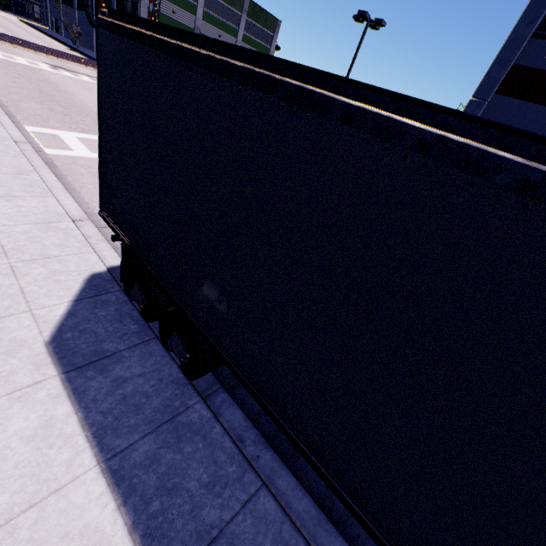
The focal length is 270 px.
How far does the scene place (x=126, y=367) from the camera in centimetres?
372

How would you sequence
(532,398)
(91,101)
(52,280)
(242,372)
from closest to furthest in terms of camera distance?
(532,398) < (242,372) < (52,280) < (91,101)

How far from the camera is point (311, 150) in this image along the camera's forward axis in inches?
73.8

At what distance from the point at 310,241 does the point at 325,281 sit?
0.32 metres

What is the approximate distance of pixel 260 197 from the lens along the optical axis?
227 centimetres

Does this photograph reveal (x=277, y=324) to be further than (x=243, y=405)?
No

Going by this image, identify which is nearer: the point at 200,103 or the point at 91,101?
the point at 200,103

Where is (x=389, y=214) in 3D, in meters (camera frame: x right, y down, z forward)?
(0.69, -0.35, 1.63)

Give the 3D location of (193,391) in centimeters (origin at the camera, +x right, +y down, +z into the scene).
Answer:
(-110, 162, 375)

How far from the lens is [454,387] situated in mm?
1594

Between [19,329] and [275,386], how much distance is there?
360 centimetres

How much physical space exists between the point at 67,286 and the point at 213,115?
3.91 meters

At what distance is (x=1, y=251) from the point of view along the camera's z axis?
4.67 m

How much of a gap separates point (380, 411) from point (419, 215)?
4.52ft

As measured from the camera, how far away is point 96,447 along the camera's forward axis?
2.91 metres

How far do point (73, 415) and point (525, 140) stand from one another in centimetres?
444

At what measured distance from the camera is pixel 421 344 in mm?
1666

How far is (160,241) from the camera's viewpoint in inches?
140

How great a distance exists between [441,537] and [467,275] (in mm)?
1828

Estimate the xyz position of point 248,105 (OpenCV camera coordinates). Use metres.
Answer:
(-0.19, -1.32, 2.15)

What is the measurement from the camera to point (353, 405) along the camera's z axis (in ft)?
6.86

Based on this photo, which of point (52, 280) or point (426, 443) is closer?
point (426, 443)

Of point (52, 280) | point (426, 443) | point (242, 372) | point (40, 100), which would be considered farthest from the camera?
point (40, 100)
